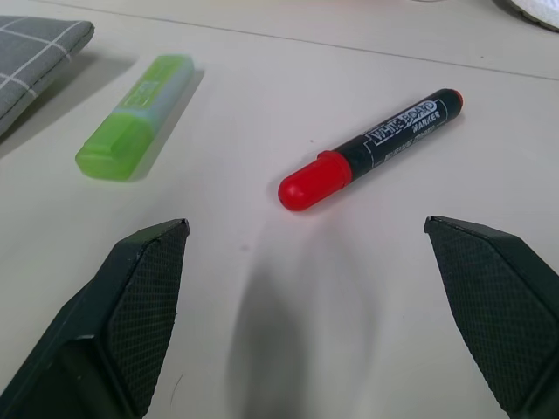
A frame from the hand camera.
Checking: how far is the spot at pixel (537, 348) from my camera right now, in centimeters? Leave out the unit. 6.0
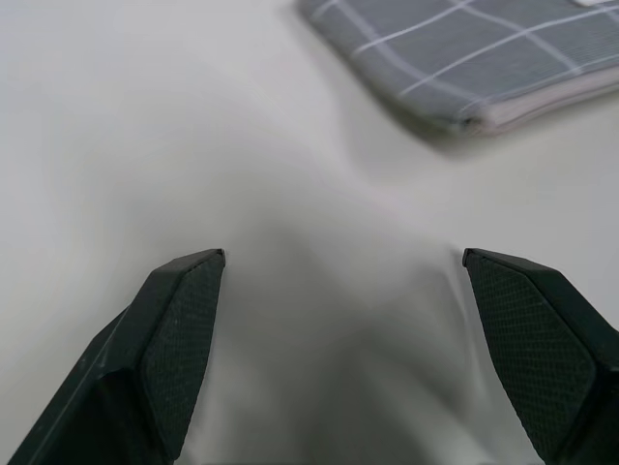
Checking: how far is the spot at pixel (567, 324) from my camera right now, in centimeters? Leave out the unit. 6.3
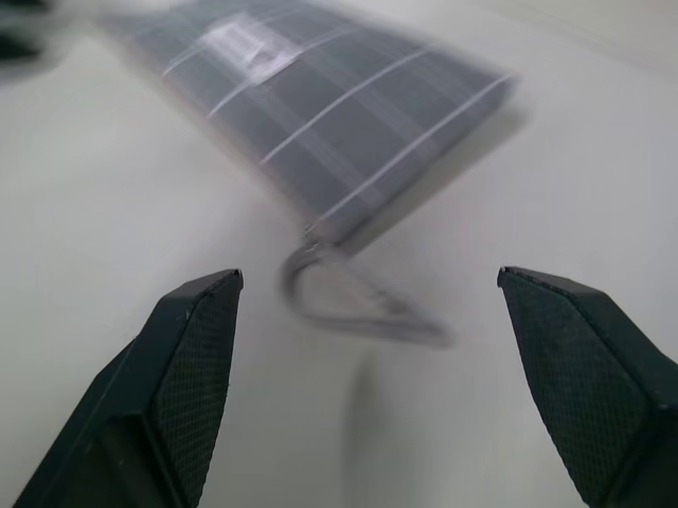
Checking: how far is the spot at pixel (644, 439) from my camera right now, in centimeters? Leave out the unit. 5.7
